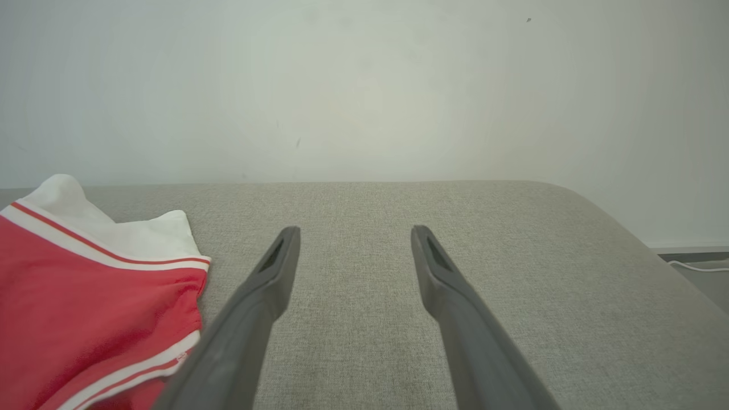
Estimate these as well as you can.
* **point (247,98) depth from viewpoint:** 47.0 cm
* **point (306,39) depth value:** 42.5 cm
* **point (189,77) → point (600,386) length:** 60.5 cm
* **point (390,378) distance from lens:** 16.6 cm
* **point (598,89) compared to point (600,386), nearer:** point (600,386)
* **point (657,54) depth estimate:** 44.4 cm
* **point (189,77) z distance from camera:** 44.9 cm
